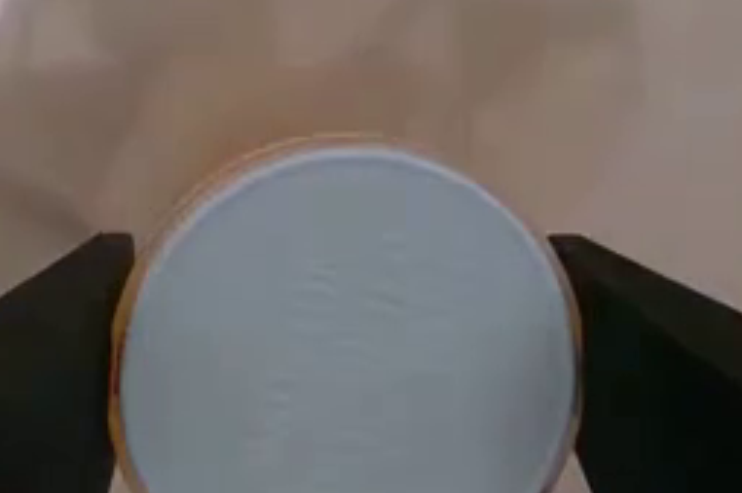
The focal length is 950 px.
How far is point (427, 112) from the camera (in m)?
0.157
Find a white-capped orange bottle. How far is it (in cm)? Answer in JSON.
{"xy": [346, 363], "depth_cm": 8.7}
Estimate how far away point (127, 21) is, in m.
0.152
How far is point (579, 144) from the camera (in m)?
0.160
